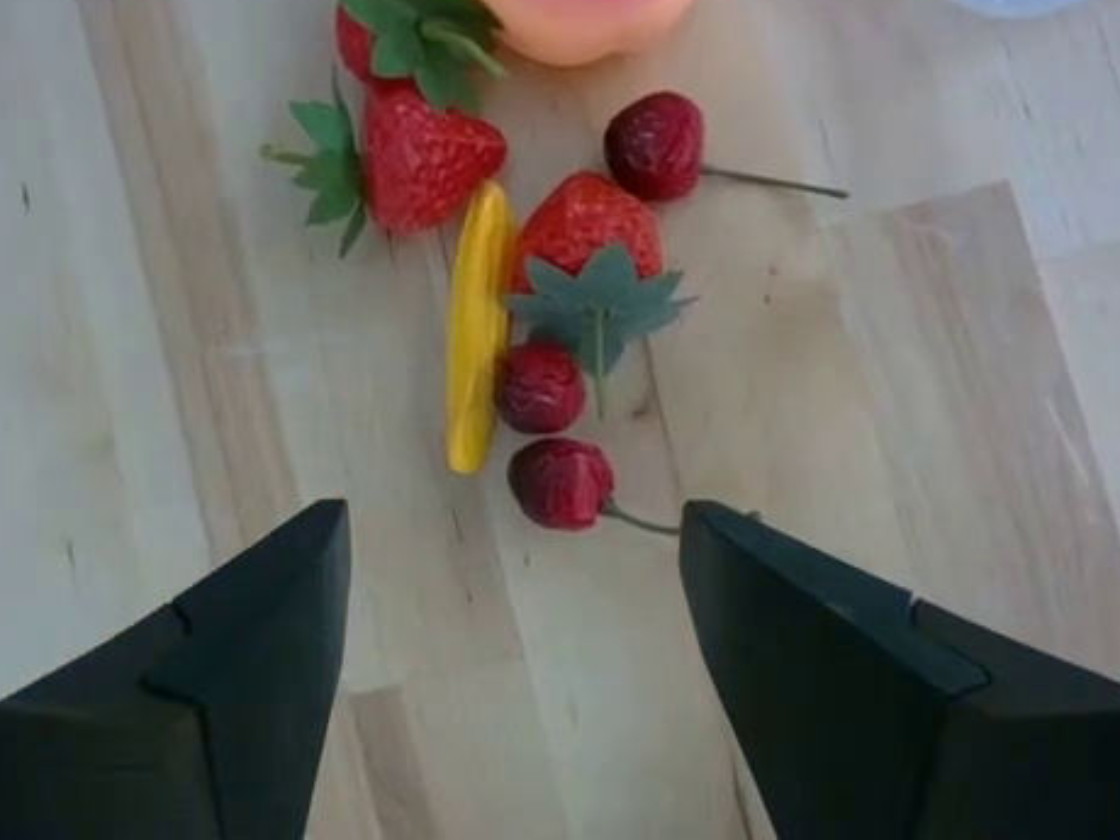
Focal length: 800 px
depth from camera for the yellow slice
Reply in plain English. The camera sees the yellow slice at a depth of 17.9 centimeters.
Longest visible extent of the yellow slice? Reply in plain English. Physically, the yellow slice is about 6.6 centimeters in length.
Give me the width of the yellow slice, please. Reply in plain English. The yellow slice has a width of 1.3 centimeters.
